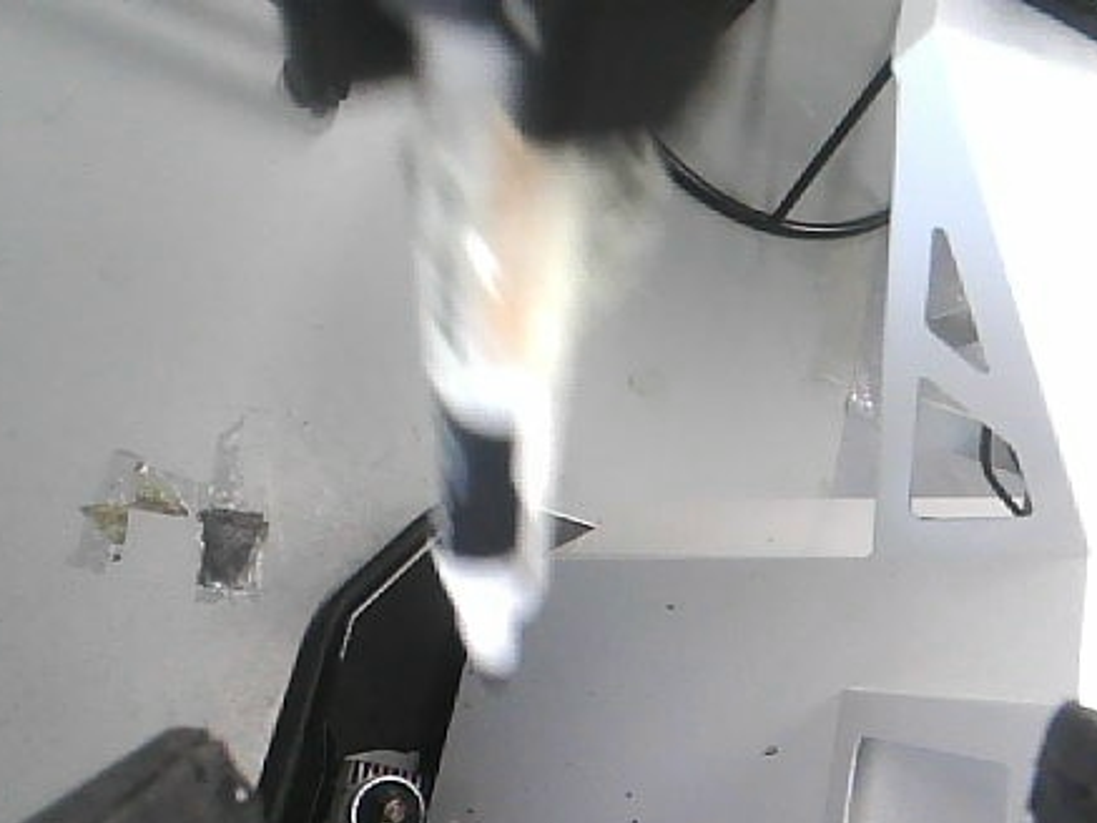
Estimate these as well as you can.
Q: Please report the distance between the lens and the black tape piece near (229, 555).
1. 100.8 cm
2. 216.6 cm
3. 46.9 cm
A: 1. 100.8 cm
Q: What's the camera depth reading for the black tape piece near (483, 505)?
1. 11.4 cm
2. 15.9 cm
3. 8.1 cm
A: 2. 15.9 cm
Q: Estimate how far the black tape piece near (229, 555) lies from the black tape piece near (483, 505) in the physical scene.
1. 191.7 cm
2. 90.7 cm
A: 2. 90.7 cm
